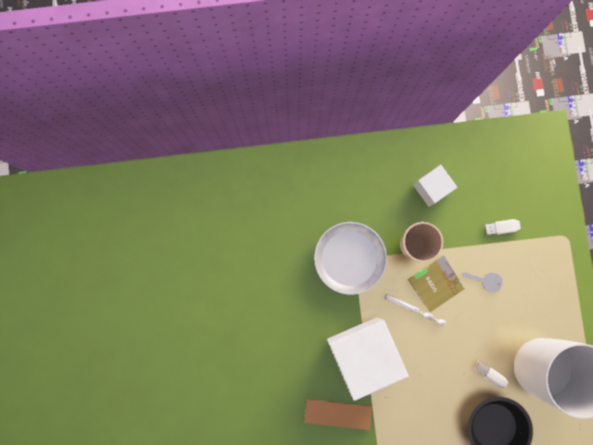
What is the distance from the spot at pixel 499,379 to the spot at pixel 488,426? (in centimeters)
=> 6.0
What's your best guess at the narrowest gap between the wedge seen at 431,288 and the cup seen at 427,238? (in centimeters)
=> 1.6
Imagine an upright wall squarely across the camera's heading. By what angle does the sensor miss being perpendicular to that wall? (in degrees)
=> 6
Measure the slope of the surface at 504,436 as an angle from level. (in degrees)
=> 0
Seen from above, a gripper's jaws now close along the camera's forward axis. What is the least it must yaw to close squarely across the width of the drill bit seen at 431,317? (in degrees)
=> 25
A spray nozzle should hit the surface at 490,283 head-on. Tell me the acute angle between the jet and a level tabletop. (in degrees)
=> 90
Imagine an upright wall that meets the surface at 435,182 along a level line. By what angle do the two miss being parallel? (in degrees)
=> 90
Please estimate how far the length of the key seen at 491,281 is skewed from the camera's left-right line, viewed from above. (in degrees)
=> 17
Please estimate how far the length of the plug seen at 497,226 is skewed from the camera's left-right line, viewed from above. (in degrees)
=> 8
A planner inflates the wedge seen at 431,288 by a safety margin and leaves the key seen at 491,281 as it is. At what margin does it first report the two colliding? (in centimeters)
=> 0.7
